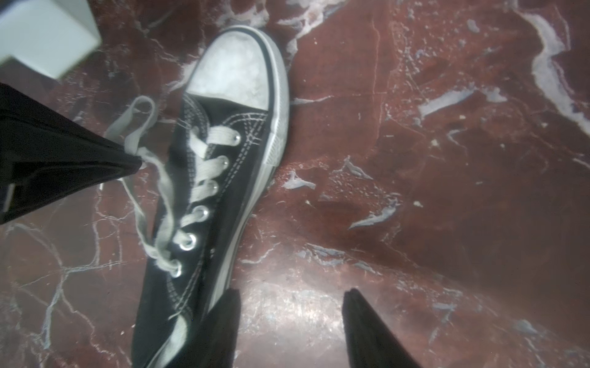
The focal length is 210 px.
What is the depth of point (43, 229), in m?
0.234
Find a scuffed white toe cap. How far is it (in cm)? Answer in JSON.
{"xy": [230, 75], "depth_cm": 13.5}
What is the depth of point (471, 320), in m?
0.130
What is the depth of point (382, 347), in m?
0.062
